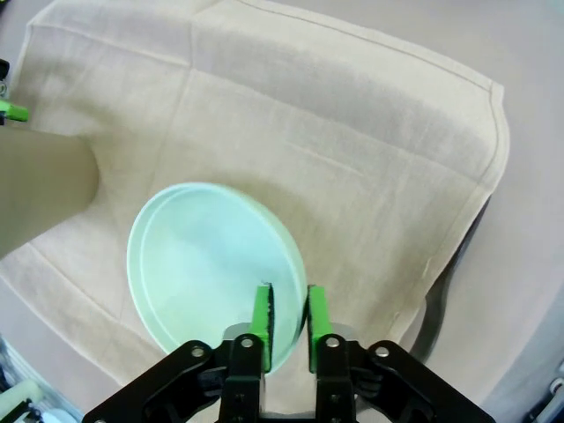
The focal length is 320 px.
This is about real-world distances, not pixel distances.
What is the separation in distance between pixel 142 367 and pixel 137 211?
13.5 centimetres

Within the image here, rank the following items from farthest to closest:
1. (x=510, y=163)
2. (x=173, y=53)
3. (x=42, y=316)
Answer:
(x=42, y=316) → (x=173, y=53) → (x=510, y=163)

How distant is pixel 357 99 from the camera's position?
0.577 ft

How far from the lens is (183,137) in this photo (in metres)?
0.211

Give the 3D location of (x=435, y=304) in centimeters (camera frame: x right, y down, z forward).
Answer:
(9.2, 5.3, 17.3)

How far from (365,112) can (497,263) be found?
14.2 cm

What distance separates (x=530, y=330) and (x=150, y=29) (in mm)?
376

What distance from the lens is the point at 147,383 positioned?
81 millimetres

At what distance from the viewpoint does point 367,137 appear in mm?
188

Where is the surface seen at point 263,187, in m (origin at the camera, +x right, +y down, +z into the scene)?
(-0.012, -0.019, 0.205)

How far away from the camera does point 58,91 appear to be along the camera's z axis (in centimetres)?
22.6

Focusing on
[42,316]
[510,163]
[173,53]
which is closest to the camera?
[510,163]

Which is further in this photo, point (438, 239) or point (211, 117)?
point (211, 117)

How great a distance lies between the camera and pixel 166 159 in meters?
0.216

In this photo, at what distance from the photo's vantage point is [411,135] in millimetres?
175

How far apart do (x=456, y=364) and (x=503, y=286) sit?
7.1cm

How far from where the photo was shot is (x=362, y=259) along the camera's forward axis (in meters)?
0.198

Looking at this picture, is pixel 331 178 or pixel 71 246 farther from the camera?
pixel 71 246

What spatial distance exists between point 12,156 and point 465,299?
306mm

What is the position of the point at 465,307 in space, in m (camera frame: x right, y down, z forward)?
(0.133, 0.065, 0.200)

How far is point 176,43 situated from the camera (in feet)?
0.631

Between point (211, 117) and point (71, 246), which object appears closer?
point (211, 117)

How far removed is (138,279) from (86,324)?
0.418 feet
